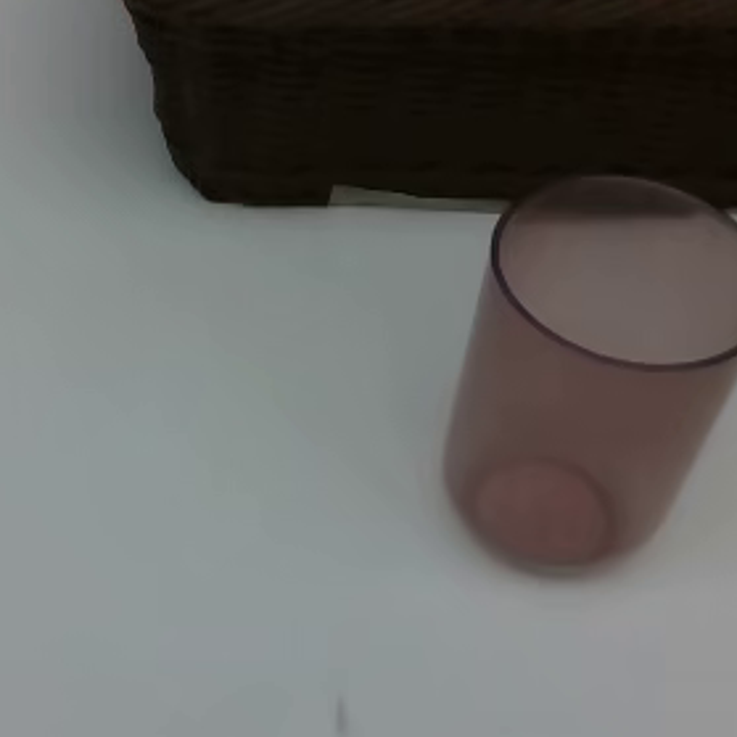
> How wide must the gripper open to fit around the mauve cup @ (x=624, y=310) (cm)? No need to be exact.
6
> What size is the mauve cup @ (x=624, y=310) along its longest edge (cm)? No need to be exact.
10
